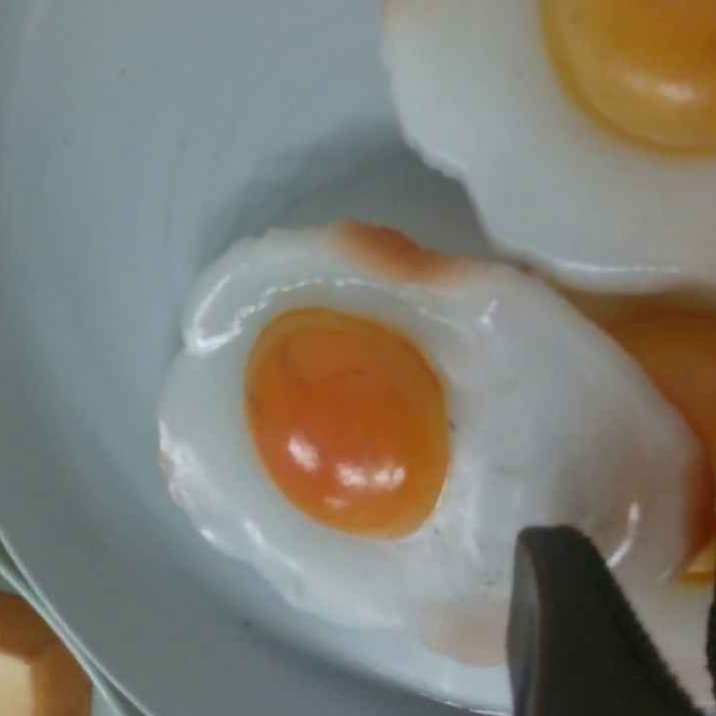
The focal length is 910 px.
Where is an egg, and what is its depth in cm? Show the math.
Position in the image: (408, 414)
Edge pixels: (170, 368), (700, 530)
Size in pixels = √((700 - 170)² + (530 - 368)²) = 554 px
True size ≈ 8.0 cm
Distance from the camera = focal length · true size / size in pixels = 910 · 8.0 / 554 = 13.1 cm
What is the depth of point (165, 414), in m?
0.15
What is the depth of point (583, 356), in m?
0.12
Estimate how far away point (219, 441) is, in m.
0.14
